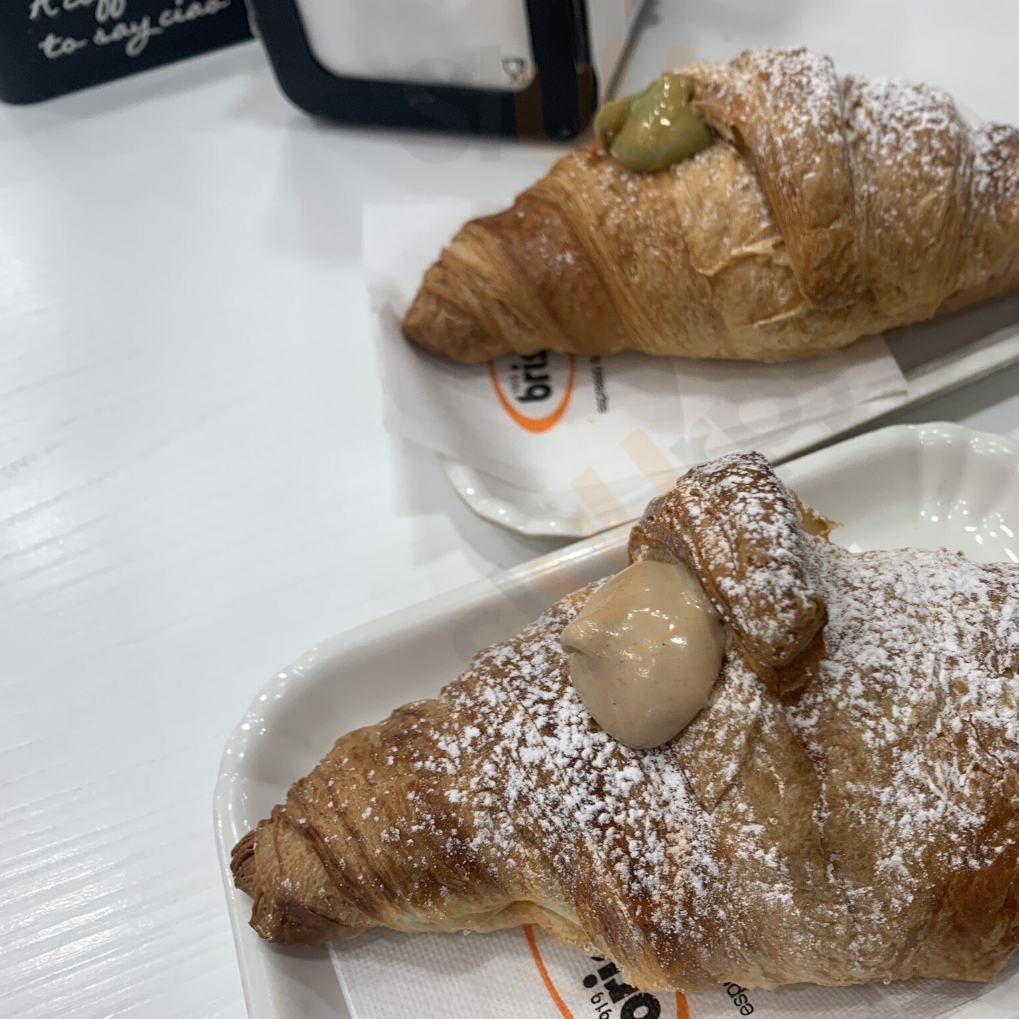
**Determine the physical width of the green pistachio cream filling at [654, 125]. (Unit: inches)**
1.0

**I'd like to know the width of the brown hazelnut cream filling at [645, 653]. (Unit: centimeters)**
2.7

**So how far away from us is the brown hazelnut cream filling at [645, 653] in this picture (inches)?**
8.0

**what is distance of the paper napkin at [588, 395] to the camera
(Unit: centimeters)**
29.8

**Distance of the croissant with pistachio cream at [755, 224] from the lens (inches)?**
10.8

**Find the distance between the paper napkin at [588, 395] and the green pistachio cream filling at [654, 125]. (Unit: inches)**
2.6

